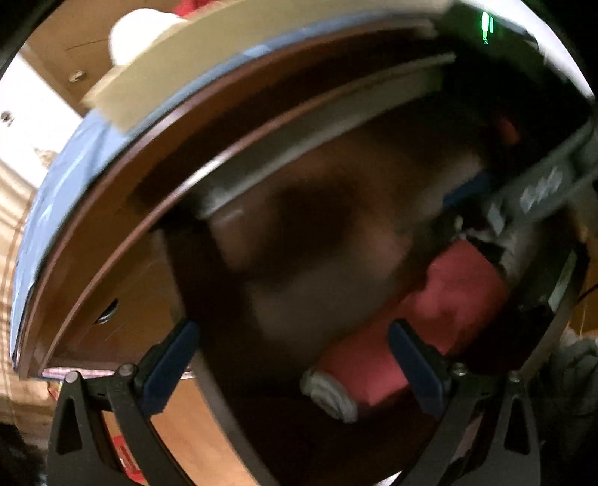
From where the picture was taken, the desk located at (x=157, y=150) is about 9.0 centimeters away.
The real-world distance between the spot at (x=278, y=225) and the desk located at (x=157, y=150) is approximately 13.9 centimeters.
Along the camera's viewing axis, the spot at (x=401, y=280) is 17.1 centimeters out.
Depth comparison of the spot at (x=247, y=120) and the spot at (x=276, y=191): the farther is the spot at (x=276, y=191).
The scene depth at the spot at (x=278, y=225) is 21.7 centimeters.
Seen from the camera, the spot at (x=140, y=299) lies at a depth of 24.9 centimeters.
The straight-line distance between the spot at (x=247, y=120) and the spot at (x=318, y=190) is 11.9 centimeters.
From the lens, the spot at (x=205, y=215) is about 24.1 centimeters away.
